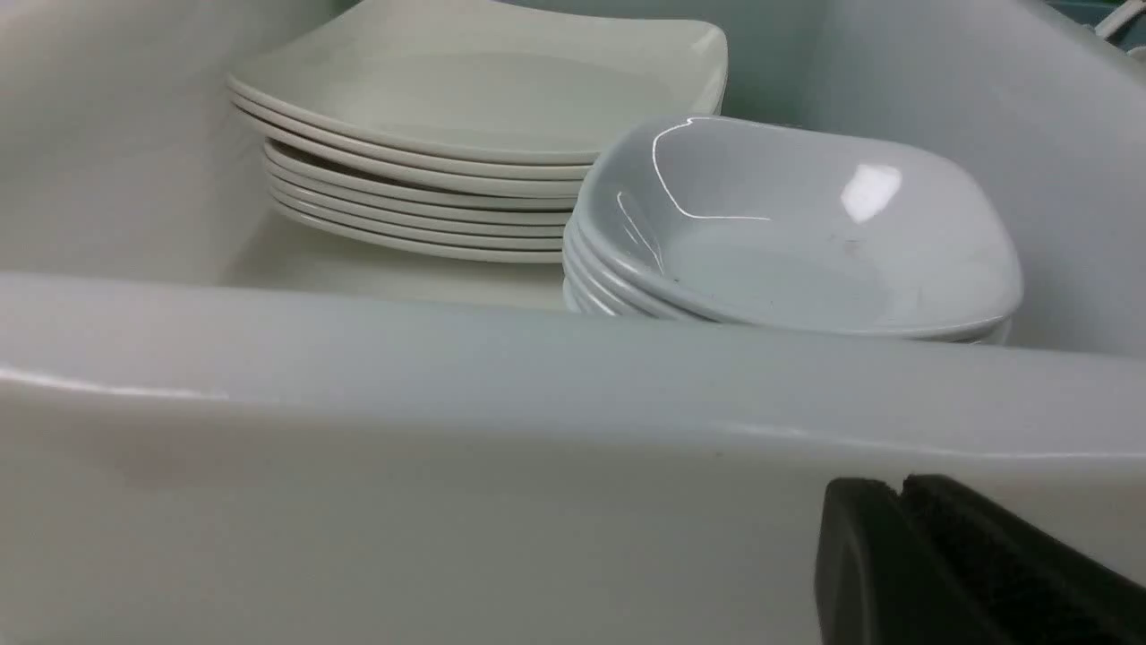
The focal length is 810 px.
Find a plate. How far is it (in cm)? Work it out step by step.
Location: (487, 81)
Edges: (256, 57), (717, 104)
Size in the image = √((717 − 256)² + (104 − 57)²) = 463 px
Physical size ≈ 23.8 cm
Depth = focal length × physical size / size in the image = 810 × 23.8 / 463 = 41.6 cm
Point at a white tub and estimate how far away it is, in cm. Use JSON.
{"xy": [320, 462], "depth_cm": 12.7}
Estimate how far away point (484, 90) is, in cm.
42.9
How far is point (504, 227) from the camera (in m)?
0.39
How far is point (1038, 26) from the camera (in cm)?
32.7
